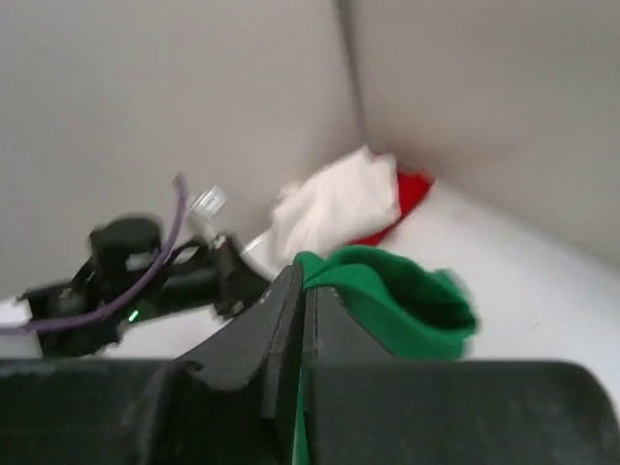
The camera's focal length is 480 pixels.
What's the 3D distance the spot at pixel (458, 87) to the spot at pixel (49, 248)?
~71.7 cm.
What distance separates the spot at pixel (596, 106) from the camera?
~61.8 cm.
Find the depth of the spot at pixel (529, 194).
~79.5 cm.
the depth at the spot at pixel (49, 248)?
~77.3 cm.
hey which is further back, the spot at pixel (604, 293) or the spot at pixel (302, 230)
The spot at pixel (302, 230).
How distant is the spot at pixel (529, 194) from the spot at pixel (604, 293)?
~19.5 cm.
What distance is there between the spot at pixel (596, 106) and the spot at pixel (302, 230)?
~52.2 cm.
